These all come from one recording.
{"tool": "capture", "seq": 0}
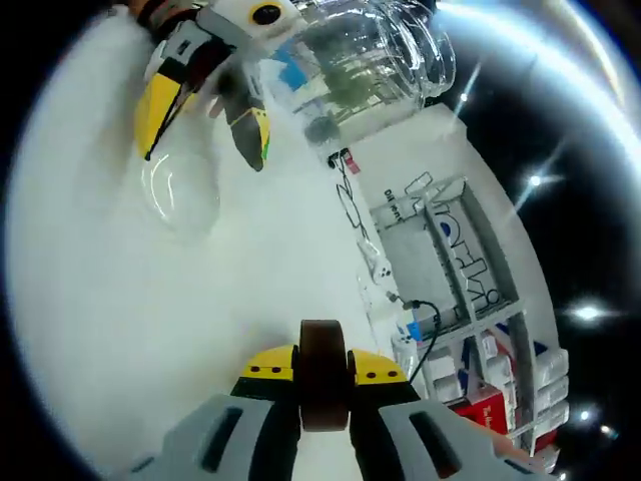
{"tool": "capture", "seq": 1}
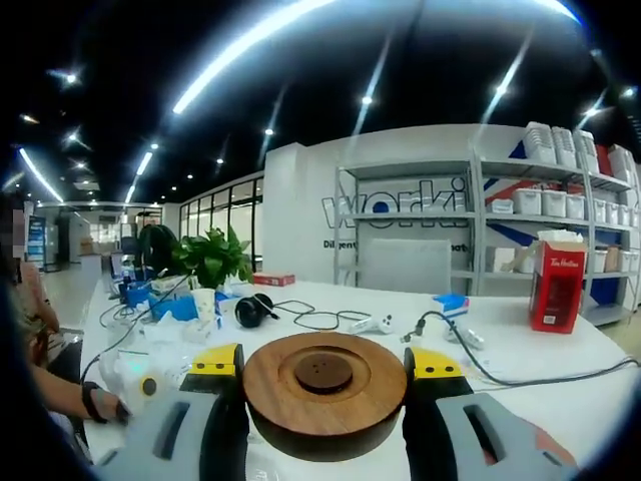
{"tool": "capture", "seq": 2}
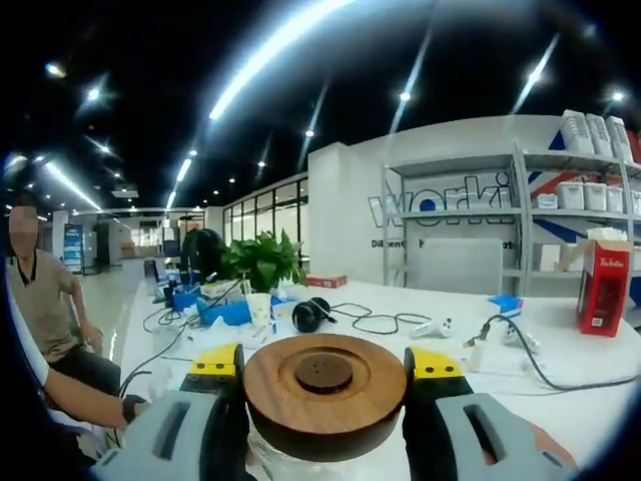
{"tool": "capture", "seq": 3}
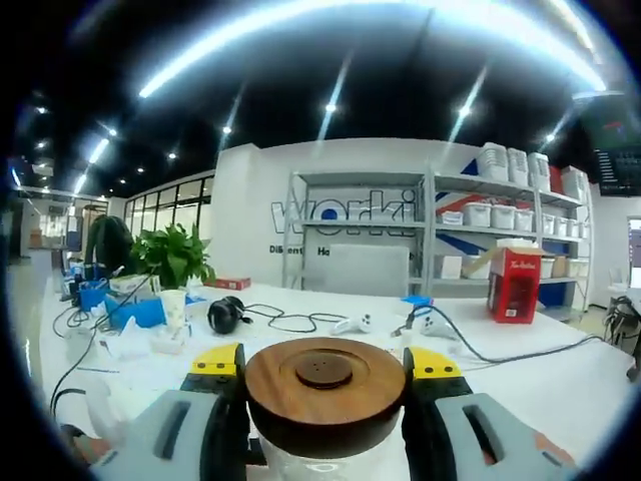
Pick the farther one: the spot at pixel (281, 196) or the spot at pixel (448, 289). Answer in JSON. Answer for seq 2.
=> {"estimate": "spot at pixel (281, 196)"}
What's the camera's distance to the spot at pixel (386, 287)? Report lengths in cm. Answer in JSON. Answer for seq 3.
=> {"estimate_cm": 108}
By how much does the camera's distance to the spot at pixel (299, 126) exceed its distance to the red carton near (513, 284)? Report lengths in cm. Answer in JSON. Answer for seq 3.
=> {"estimate_cm": 219}
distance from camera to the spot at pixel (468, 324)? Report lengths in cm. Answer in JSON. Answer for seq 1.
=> {"estimate_cm": 53}
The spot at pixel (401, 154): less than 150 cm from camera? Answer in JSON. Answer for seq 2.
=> {"estimate": false}
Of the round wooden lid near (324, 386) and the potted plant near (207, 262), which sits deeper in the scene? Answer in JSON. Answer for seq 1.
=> {"estimate": "potted plant"}
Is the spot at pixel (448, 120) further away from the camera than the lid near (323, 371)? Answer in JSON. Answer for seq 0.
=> {"estimate": true}
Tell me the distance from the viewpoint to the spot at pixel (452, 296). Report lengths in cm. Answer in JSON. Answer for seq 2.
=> {"estimate_cm": 81}
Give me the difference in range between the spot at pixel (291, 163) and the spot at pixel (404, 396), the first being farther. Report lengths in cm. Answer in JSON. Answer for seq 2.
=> {"estimate_cm": 407}
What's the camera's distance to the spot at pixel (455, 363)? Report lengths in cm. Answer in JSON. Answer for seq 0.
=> {"estimate_cm": 188}
